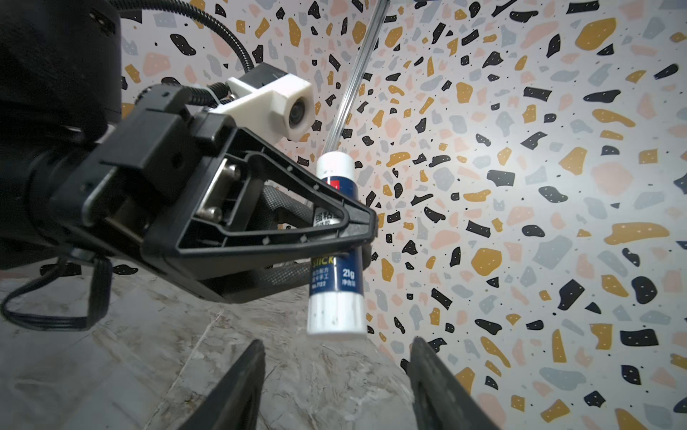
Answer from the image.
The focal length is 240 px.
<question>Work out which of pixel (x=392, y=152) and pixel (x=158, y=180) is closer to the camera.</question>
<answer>pixel (x=158, y=180)</answer>
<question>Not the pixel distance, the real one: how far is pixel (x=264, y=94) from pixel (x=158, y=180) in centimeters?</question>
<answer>8.9 cm</answer>
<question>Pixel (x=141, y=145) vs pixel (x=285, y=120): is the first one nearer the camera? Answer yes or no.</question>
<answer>yes</answer>
